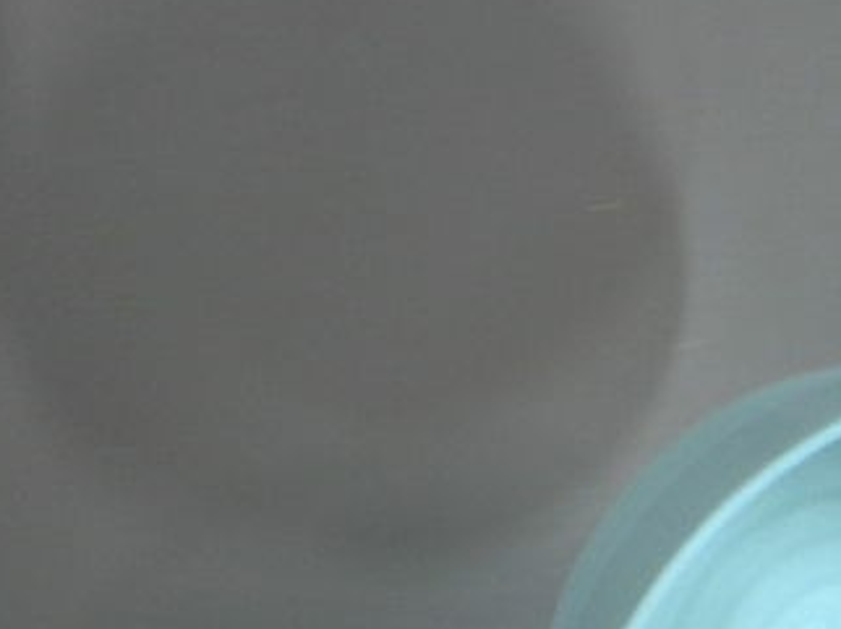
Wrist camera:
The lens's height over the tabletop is 8.3 inches.
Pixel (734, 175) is 0.0 inches above the tabletop.
